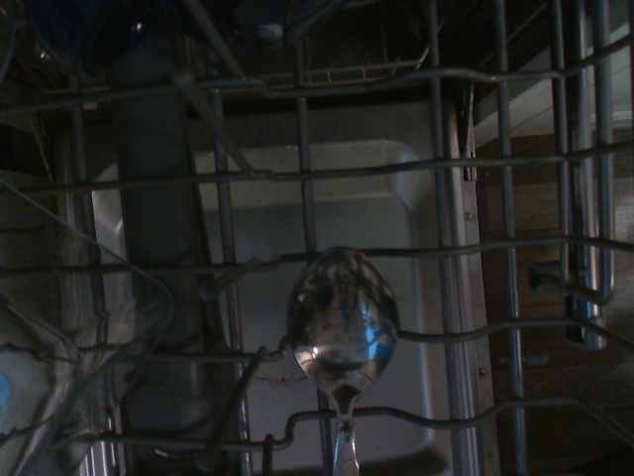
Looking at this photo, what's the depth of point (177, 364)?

22 centimetres.

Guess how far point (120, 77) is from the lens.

22 centimetres.

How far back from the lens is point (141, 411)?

23 centimetres.

